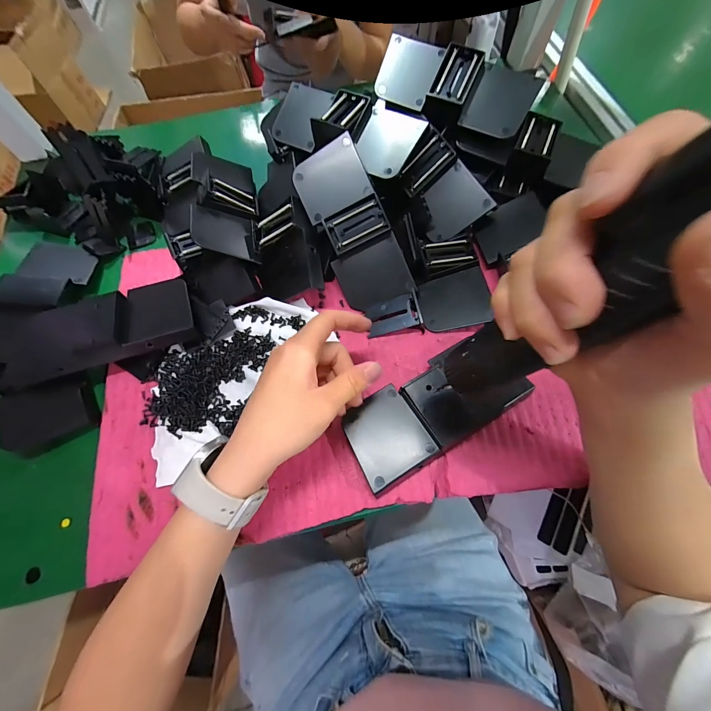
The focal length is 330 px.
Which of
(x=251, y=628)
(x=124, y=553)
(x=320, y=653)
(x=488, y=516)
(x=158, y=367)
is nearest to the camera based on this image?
(x=124, y=553)

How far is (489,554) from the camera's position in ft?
1.462

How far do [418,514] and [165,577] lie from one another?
33.7 cm

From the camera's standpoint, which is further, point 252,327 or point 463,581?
point 463,581

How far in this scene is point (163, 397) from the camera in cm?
30.8

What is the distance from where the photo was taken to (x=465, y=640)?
341 millimetres

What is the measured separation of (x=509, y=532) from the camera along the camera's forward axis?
836 millimetres

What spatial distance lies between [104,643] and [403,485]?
230 millimetres

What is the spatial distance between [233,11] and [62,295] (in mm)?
490

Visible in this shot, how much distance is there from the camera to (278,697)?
384 mm

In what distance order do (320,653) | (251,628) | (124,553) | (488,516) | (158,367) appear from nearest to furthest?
(124,553) < (158,367) < (320,653) < (251,628) < (488,516)

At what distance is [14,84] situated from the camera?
1317mm

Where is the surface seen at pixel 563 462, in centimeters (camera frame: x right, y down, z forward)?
(17.8, 9.1, 27.9)

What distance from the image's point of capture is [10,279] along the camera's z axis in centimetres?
34.0

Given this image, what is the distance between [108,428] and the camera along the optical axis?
1.002 ft

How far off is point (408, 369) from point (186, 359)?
0.726ft

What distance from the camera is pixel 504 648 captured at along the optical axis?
0.339m

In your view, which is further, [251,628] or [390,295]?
[251,628]

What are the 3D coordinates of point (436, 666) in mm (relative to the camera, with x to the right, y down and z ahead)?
(80, 306, 319)

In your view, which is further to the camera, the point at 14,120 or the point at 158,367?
the point at 14,120

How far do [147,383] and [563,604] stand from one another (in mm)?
847

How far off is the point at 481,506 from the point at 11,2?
10.092 feet

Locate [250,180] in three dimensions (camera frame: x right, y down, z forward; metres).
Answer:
(-0.135, -0.224, 0.416)
